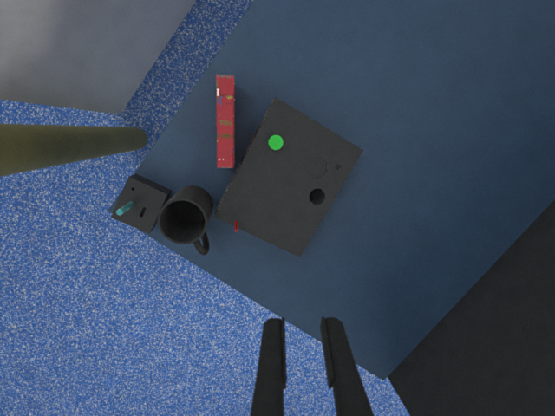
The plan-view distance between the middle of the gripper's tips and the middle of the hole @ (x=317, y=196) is 0.10 m.
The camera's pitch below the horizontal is 74°.
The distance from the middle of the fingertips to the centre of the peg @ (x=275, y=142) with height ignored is 0.06 m.
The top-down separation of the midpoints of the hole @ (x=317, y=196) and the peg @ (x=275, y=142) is 0.11 m.
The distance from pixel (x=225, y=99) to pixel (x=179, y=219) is 0.21 m.
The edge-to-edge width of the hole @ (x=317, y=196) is 0.03 m.
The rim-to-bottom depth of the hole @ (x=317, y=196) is 0.03 m.
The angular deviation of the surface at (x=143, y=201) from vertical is 90°.
